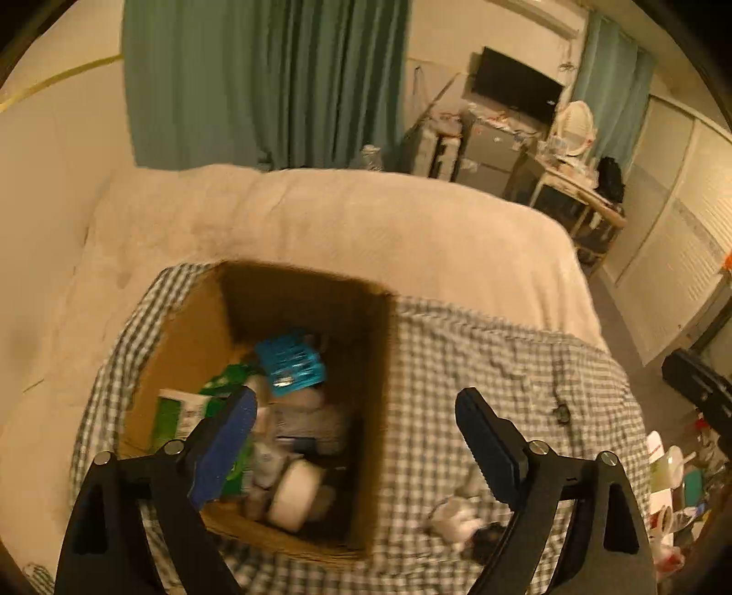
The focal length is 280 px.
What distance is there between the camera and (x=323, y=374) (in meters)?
0.33

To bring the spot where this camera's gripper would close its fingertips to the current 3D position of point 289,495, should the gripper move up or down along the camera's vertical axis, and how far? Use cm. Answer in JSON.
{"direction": "down", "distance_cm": 13.3}

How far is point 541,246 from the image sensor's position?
1.899ft

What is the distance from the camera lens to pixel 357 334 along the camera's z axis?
0.37 meters

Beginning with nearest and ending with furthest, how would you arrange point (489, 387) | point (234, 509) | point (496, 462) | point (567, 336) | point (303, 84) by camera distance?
point (496, 462) < point (234, 509) < point (489, 387) < point (567, 336) < point (303, 84)

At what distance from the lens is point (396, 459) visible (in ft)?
1.04

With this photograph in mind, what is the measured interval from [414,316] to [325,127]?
2126mm

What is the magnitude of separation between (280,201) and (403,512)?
582 millimetres

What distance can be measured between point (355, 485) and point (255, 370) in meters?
0.18

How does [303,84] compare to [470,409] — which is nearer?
[470,409]

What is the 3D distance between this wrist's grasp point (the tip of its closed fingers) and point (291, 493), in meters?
0.17

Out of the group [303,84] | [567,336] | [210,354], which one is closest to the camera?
[210,354]

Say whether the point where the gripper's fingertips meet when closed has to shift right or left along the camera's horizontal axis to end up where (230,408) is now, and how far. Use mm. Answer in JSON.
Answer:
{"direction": "left", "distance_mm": 45}

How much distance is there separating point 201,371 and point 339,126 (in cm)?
224.1

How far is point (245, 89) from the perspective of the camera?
1.18m

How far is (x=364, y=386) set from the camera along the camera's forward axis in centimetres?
36.7

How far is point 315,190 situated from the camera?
1.864 ft

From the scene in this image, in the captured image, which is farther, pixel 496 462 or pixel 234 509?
pixel 234 509

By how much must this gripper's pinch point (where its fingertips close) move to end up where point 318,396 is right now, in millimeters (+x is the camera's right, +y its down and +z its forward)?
(-43, 64, 191)

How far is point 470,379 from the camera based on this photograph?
0.40m

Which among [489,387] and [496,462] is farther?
[489,387]

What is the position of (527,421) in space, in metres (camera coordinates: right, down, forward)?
(0.272, 0.171, 0.363)

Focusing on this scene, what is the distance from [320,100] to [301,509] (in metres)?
2.40

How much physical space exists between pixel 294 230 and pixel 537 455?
0.51m

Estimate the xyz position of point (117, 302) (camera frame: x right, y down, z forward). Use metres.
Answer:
(-0.446, -0.020, 0.388)

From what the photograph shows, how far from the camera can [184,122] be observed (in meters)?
0.85

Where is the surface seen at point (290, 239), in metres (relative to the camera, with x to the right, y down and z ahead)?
(-0.120, -0.135, 0.496)
